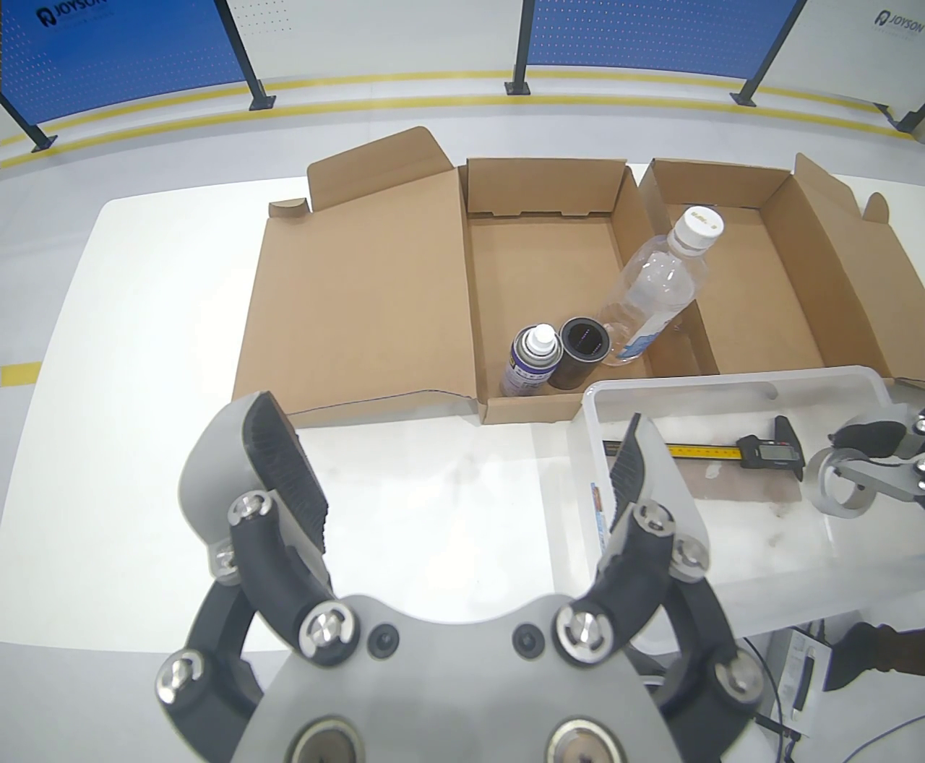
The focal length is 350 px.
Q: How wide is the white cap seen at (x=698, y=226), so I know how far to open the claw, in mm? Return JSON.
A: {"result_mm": 29}
